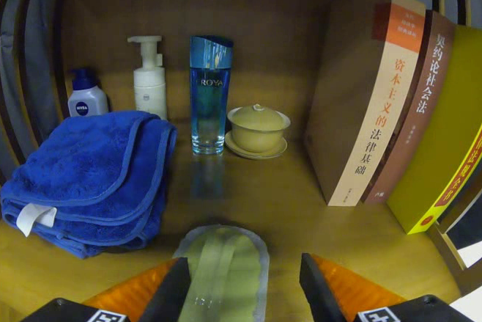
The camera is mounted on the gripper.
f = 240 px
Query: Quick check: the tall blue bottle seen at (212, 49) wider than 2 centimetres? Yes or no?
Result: yes
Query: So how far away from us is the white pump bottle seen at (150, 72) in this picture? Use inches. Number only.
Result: 11.0
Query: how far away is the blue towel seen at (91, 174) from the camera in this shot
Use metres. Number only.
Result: 0.176
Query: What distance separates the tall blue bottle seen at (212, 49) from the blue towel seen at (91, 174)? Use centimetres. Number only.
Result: 20.1
